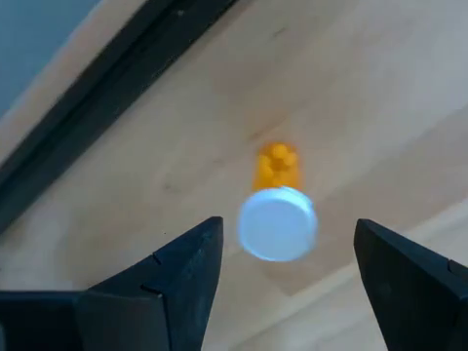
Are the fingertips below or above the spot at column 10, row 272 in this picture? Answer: Above.
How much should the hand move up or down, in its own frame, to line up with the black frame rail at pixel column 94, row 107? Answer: 1.4 inches up.
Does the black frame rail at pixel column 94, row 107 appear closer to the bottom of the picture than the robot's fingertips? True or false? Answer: False.
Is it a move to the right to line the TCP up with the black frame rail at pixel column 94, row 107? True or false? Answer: False.
